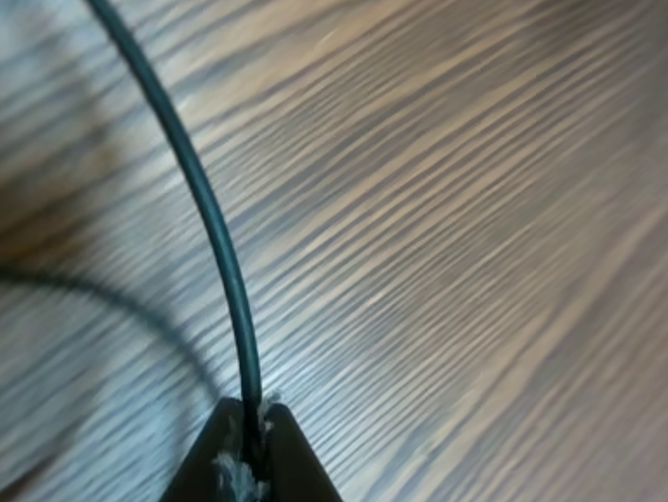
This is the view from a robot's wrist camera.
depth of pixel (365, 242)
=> 0.158m
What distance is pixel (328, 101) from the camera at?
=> 0.144m
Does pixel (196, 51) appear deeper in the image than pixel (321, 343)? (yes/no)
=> No
